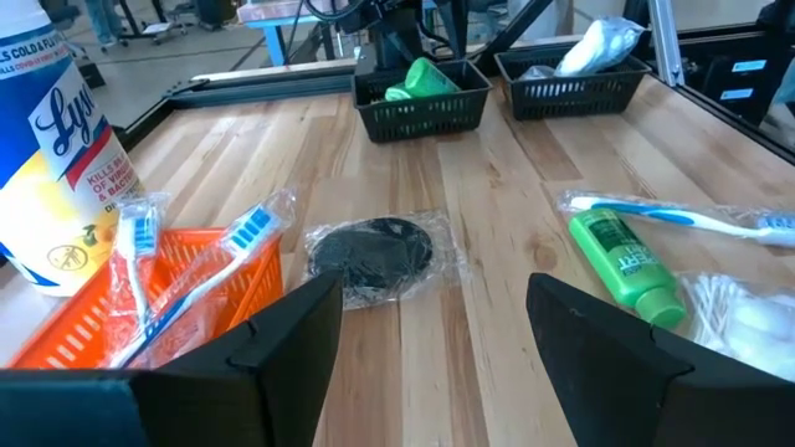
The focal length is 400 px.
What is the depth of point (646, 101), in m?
0.502
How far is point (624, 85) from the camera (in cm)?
45.4
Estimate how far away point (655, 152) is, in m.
0.406
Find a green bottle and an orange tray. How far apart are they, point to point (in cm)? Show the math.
Green bottle: pixel (639, 279), depth ≈ 24.9 cm
Orange tray: pixel (67, 345), depth ≈ 22.6 cm
Difference across the image ≈ 34.0 cm
Depth difference = 24.9 − 22.6 = 2.3 cm
Distance = √(difference across the image² + depth difference²) = √(34.0² + 2.3²) = 34.1 cm
